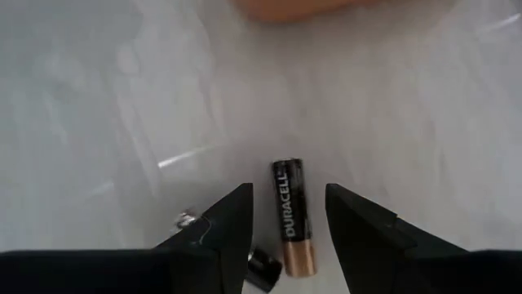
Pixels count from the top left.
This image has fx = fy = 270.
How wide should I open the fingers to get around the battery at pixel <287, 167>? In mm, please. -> 12
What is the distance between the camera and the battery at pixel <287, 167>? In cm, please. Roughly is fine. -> 11
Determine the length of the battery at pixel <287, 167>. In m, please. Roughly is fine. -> 0.05
